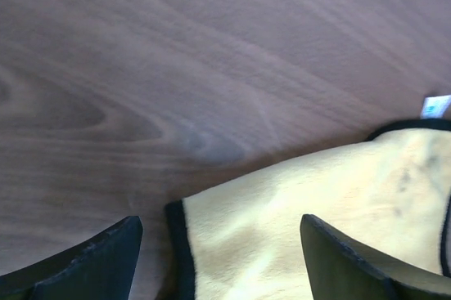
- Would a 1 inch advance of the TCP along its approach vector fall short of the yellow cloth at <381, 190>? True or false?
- true
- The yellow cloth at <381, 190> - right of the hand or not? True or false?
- true
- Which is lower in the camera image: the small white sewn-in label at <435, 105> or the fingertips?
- In the camera image, the fingertips appear lower than the small white sewn-in label at <435, 105>.
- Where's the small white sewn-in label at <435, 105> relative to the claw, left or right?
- The side of the gripper that the small white sewn-in label at <435, 105> is on is the right.
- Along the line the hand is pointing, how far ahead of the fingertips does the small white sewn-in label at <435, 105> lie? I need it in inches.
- To be level with the small white sewn-in label at <435, 105>, the gripper must still advance 5.1 inches.
